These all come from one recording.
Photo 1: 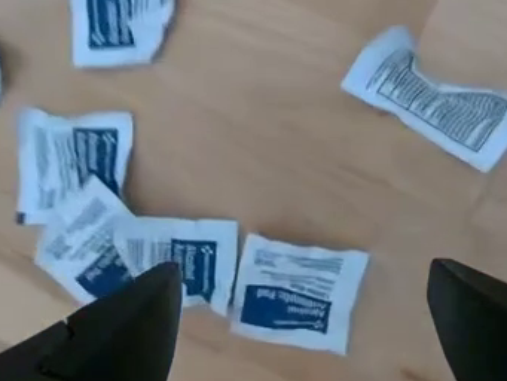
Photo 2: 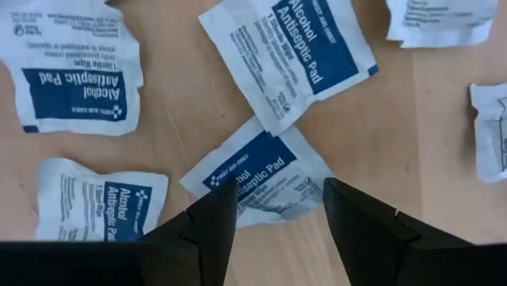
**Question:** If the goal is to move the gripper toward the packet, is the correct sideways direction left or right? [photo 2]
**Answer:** left

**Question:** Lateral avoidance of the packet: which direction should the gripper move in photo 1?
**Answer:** left

